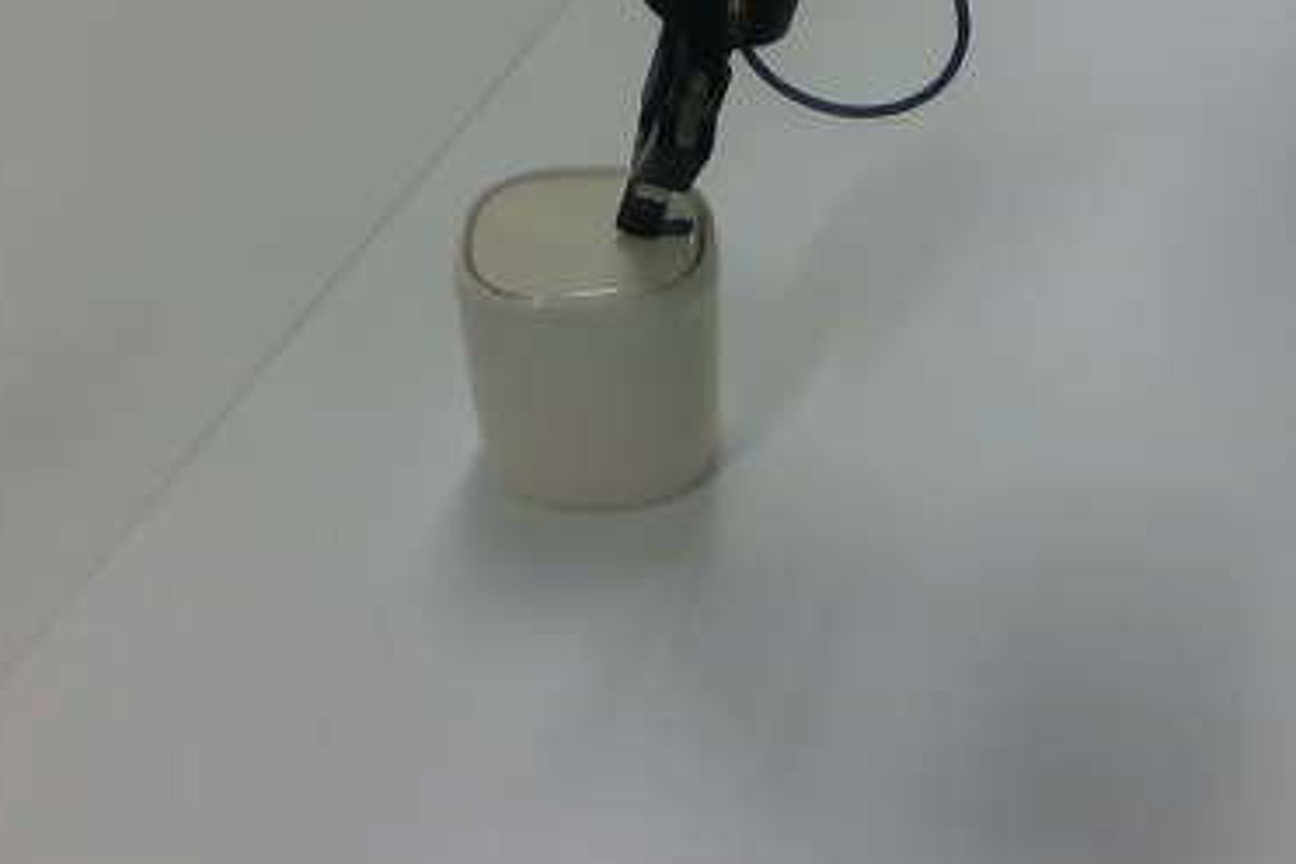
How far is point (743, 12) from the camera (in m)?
0.94
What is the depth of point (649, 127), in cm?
100.1
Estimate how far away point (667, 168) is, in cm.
97.7
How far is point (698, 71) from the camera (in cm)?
95.9
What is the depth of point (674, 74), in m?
0.96
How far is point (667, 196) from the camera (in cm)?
103.4
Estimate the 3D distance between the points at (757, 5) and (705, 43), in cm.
2.9
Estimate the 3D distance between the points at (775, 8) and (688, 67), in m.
0.05
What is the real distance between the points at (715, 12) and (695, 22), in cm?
1.1
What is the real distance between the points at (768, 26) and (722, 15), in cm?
2.3
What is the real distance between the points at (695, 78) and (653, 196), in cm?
8.6
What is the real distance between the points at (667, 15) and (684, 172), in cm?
7.3
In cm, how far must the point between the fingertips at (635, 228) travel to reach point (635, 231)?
1.4
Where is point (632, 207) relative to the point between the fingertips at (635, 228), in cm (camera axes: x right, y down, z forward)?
-0.2, -0.9, -2.1
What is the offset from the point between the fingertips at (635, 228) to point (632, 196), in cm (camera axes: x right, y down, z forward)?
-0.2, -1.4, -1.9
